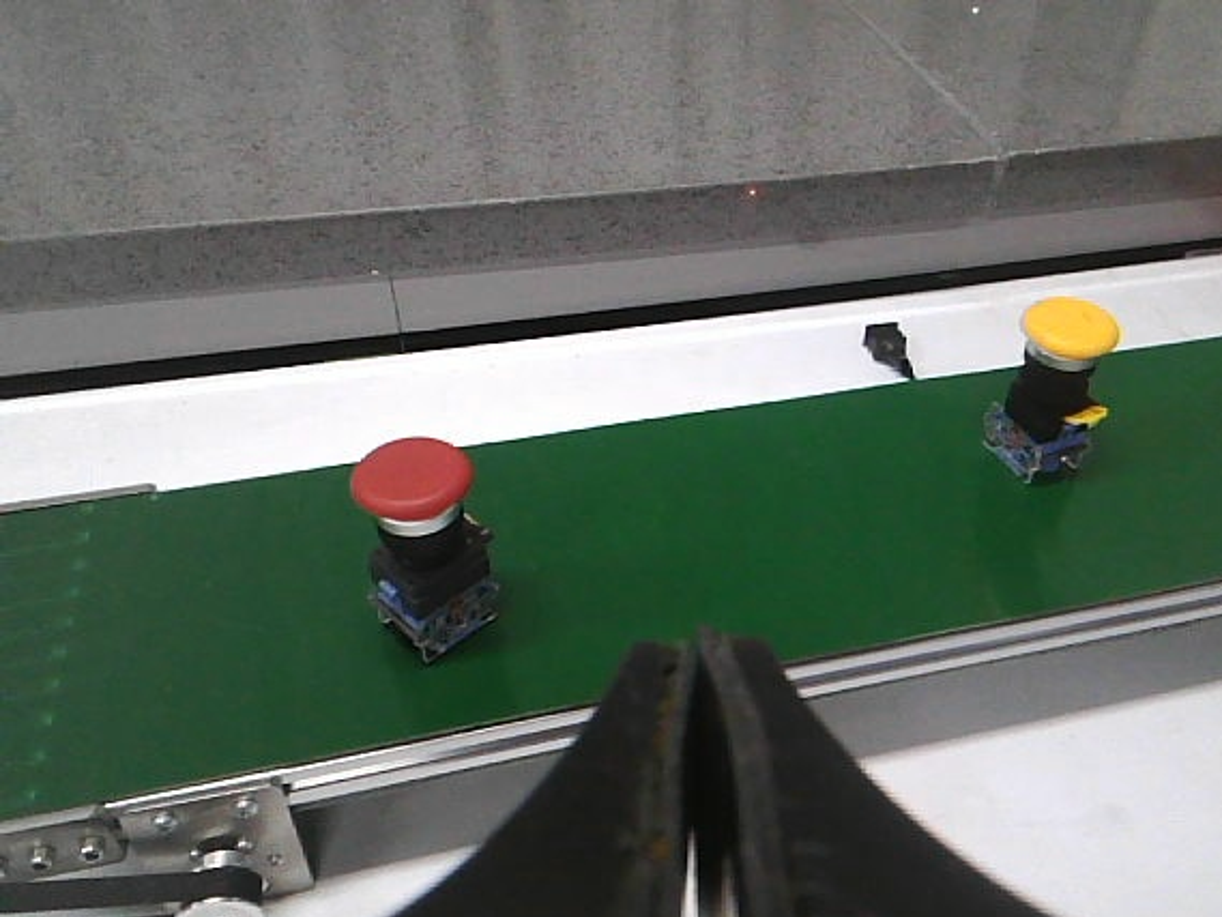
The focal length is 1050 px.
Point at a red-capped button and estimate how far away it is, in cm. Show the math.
Location: (413, 477)
Endpoints: (351, 479), (471, 479)
Span in pixels = 471 - 351 = 120 px
Actual span ≈ 3.8 cm
Distance = focal length * actual span / span in pixels = 1050 * 3.8 / 120 = 33.2 cm
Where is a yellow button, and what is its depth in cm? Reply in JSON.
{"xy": [1066, 327], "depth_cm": 41.0}
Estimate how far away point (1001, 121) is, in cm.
67.9
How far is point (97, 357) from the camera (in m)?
0.601
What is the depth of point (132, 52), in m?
0.724
